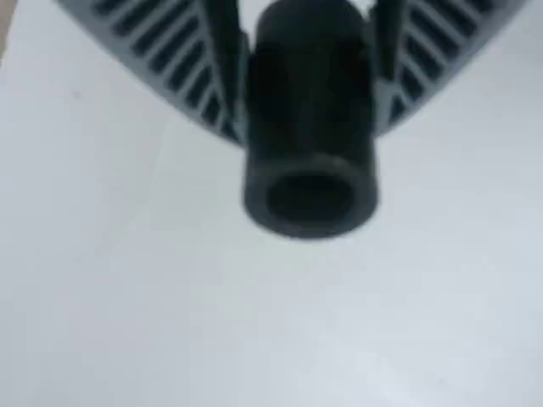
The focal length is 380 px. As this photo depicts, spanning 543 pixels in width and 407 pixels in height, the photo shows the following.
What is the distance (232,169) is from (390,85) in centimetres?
22.9

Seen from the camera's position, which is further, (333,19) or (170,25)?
(333,19)

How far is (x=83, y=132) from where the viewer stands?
28.4cm

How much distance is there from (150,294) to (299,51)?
22.5 cm

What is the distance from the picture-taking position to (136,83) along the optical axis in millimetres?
300

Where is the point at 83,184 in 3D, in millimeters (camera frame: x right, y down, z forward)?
(-142, -14, 275)

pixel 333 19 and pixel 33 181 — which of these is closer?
pixel 333 19

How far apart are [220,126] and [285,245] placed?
0.21 m

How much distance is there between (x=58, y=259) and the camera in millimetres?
260

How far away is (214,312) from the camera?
0.27 metres

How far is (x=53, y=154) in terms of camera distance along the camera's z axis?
0.28 m

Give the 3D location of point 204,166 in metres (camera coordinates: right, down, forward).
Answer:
(-0.060, -0.029, 0.294)

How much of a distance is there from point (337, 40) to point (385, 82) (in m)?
0.02

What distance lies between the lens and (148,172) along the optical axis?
0.937ft

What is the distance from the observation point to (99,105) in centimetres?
29.1

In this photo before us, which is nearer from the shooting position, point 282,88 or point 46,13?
point 282,88

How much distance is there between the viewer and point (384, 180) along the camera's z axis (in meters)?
0.32

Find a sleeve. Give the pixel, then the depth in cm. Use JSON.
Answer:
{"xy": [310, 162], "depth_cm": 7.3}
